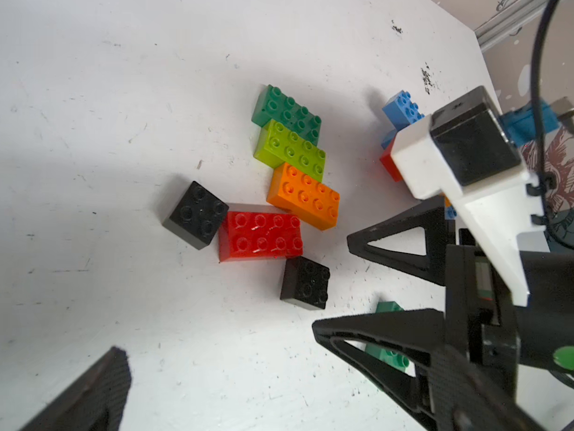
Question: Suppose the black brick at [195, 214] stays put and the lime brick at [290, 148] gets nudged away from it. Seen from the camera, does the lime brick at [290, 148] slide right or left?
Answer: Right

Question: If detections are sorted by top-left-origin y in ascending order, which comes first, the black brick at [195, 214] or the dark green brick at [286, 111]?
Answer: The dark green brick

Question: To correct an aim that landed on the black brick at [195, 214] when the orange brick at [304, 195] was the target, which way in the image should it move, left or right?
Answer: Right

